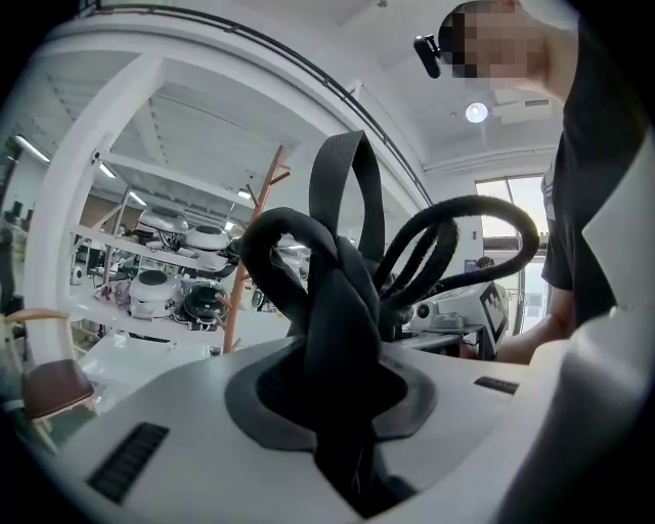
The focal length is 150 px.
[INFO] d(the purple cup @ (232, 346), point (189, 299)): not found
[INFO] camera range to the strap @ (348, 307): 0.08m
